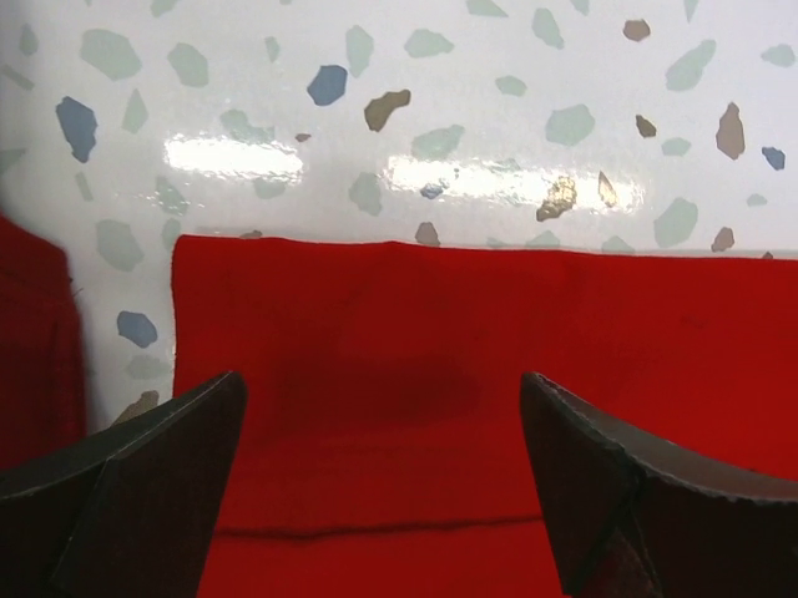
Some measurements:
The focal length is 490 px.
Distance between end-effector fingertips and the red cloth seen at x=383, y=354? Use cm. Round it. Say it as you would aloud. Answer: Four centimetres
